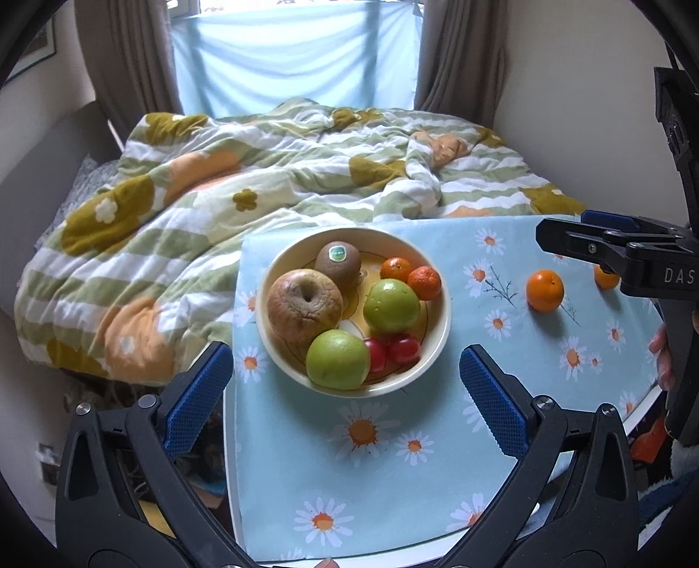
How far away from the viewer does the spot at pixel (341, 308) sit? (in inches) 9.6
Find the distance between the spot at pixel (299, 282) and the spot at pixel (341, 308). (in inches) 1.8
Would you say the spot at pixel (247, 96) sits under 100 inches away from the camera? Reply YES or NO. YES
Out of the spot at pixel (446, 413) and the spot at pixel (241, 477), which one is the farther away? spot at pixel (446, 413)
